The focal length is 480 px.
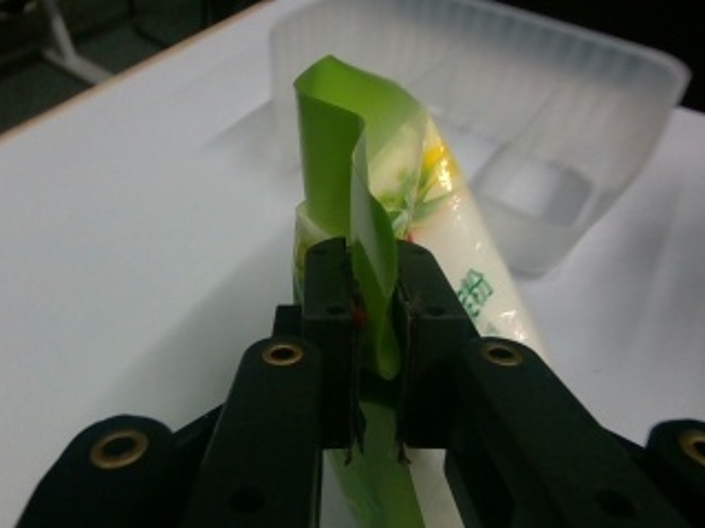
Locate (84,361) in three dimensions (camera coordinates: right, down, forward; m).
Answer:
(-0.143, 0.053, 0.246)

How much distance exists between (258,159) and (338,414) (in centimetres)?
30.5

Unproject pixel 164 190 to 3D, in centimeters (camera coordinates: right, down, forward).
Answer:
(-13.4, -5.2, 33.1)

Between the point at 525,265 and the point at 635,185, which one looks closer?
the point at 525,265

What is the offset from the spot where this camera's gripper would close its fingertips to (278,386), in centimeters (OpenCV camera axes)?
(-1.2, 0.9, -4.8)

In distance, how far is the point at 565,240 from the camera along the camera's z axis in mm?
270

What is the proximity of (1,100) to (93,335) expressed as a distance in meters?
1.615

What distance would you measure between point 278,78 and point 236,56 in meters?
0.161

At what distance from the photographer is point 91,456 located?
5.5cm

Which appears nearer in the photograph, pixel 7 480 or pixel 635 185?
pixel 7 480

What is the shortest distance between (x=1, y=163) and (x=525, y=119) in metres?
0.394

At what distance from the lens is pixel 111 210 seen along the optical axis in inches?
12.42

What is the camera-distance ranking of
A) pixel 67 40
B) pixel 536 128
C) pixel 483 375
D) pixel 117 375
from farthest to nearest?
pixel 67 40, pixel 536 128, pixel 117 375, pixel 483 375

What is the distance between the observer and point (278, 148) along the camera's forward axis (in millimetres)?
368

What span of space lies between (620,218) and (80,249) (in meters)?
0.362

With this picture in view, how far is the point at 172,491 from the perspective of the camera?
5.8cm

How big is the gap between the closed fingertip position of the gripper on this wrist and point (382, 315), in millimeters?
30

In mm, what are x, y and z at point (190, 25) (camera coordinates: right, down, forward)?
(-621, -916, 1785)

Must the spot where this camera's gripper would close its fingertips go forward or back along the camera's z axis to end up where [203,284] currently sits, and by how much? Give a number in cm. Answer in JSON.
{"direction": "forward", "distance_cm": 16.9}

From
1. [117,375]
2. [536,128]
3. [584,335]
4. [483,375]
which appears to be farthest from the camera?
[536,128]

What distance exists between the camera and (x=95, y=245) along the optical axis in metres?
0.296

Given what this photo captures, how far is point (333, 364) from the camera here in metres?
0.079

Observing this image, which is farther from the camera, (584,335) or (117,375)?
(584,335)

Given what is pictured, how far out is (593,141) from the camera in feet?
1.145

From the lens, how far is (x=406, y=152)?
0.120 metres

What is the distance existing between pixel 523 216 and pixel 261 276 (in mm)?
154

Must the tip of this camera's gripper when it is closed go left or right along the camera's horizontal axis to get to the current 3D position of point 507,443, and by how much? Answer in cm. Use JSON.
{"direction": "right", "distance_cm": 1.7}
